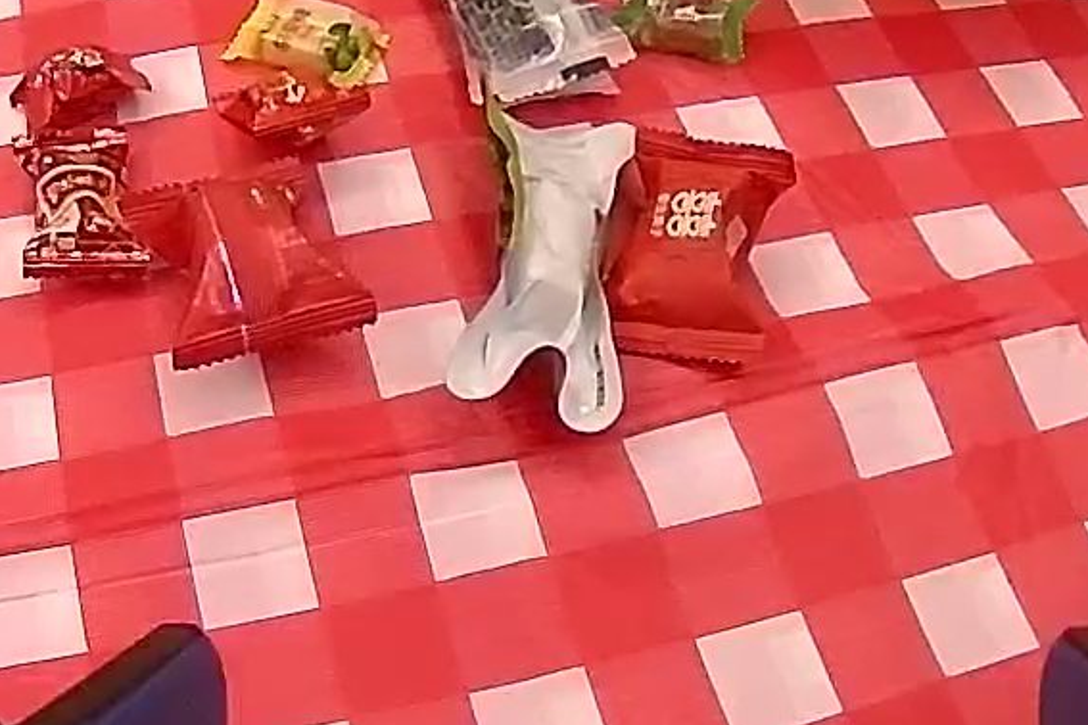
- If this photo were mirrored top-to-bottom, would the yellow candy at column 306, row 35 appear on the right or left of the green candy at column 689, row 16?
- Left
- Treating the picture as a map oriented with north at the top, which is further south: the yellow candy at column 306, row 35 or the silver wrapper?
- The silver wrapper
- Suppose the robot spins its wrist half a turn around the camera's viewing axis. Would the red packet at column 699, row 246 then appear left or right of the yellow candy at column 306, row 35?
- Left
